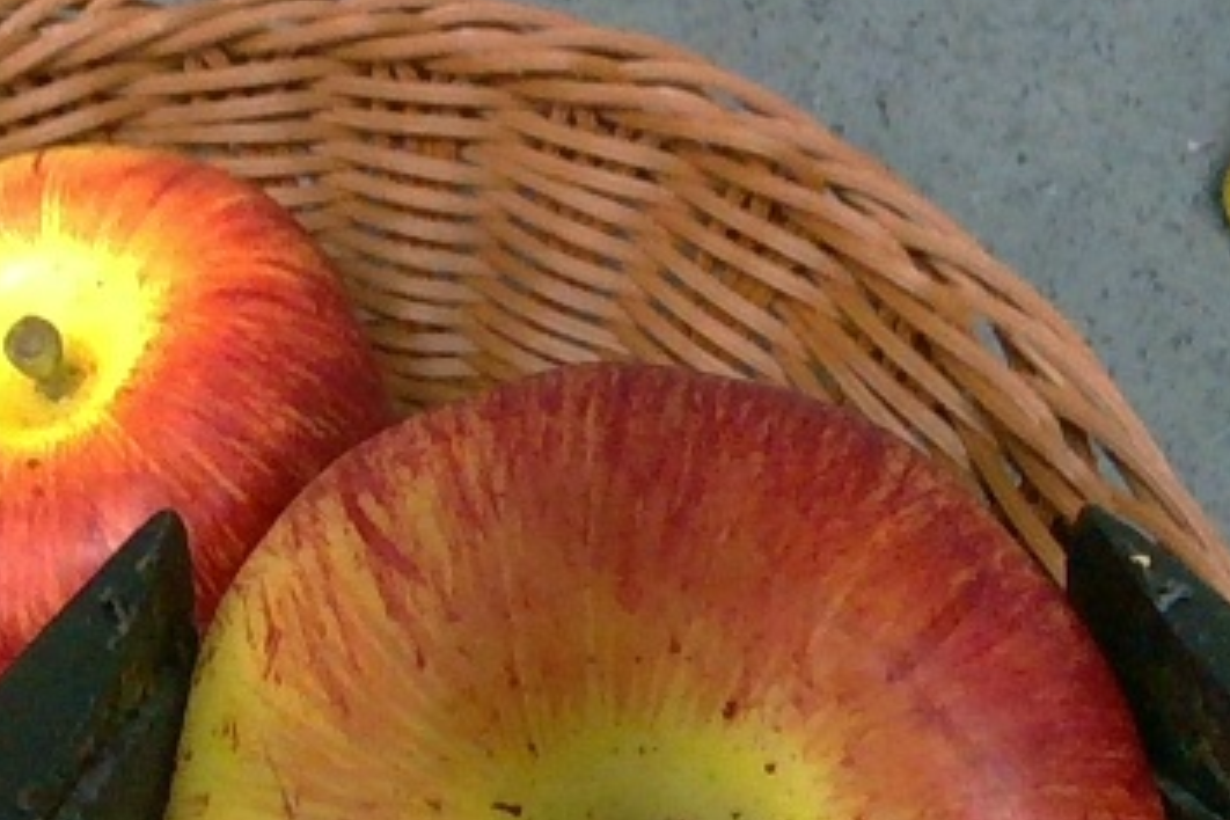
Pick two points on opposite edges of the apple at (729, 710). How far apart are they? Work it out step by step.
True size ≈ 5.5 cm
Edges: (189, 710), (1124, 710)
Size in pixels = 1124 − 189 = 935 px
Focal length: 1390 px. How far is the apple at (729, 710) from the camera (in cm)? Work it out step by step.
Distance from the camera = focal length × true size ÷ size in pixels = 1390 × 5.5 ÷ 935 = 8.2 cm
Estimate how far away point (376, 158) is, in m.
0.202
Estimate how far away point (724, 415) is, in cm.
8.5
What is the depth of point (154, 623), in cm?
8.2
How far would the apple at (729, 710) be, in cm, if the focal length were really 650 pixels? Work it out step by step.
Distance from the camera = focal length × true size ÷ size in pixels = 650 × 5.5 ÷ 935 = 3.8 cm
